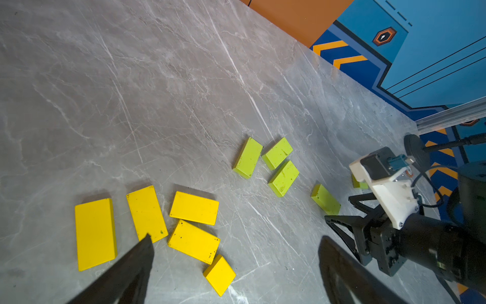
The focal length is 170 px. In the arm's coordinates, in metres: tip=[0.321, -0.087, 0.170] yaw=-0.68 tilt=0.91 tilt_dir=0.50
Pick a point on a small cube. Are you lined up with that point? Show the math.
Small cube: at (220, 274)
Going straight down, the gripper lands at: (189, 229)
Gap right in the image: about 0.042 m
Gap up in the image: about -0.051 m
Image right, in the arm's axes = (cos(yaw), sin(yaw)) = (cos(-0.68), sin(-0.68)) = (0.778, -0.629)
Image up, in the arm's axes = (-sin(yaw), cos(yaw)) = (0.629, 0.778)
Move = gap right * image right + gap up * image up = 0.042 * (0.778, -0.629) + (-0.051) * (0.629, 0.778) = (0.001, -0.066) m
New position = tip + move = (0.321, -0.087) + (0.001, -0.066) = (0.322, -0.153) m
Length of the move = sqrt(0.001^2 + (-0.066)^2) = 0.066 m
Lined up (within 0.02 m)? 0.066 >= 0.02, so no
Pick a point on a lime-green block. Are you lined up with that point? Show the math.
Lime-green block: at (281, 183)
Going straight down, the gripper lands at: (189, 229)
Gap right in the image: about 0.147 m
Gap up in the image: about 0.063 m
Image right, in the arm's axes = (cos(yaw), sin(yaw)) = (cos(-0.68), sin(-0.68)) = (0.778, -0.629)
Image up, in the arm's axes = (-sin(yaw), cos(yaw)) = (0.629, 0.778)
Move = gap right * image right + gap up * image up = 0.147 * (0.778, -0.629) + 0.063 * (0.629, 0.778) = (0.154, -0.043) m
New position = tip + move = (0.321, -0.087) + (0.154, -0.043) = (0.475, -0.130) m
Length of the move = sqrt(0.154^2 + (-0.043)^2) = 0.160 m
Lined up (within 0.02 m)? 0.160 >= 0.02, so no
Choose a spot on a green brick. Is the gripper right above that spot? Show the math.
Green brick: at (281, 150)
Going straight down, the gripper lands at: (189, 229)
Gap right in the image: about 0.153 m
Gap up in the image: about 0.119 m
Image right, in the arm's axes = (cos(yaw), sin(yaw)) = (cos(-0.68), sin(-0.68)) = (0.778, -0.629)
Image up, in the arm's axes = (-sin(yaw), cos(yaw)) = (0.629, 0.778)
Move = gap right * image right + gap up * image up = 0.153 * (0.778, -0.629) + 0.119 * (0.629, 0.778) = (0.194, -0.004) m
New position = tip + move = (0.321, -0.087) + (0.194, -0.004) = (0.515, -0.091) m
Length of the move = sqrt(0.194^2 + (-0.004)^2) = 0.194 m
Lined up (within 0.02 m)? 0.194 >= 0.02, so no
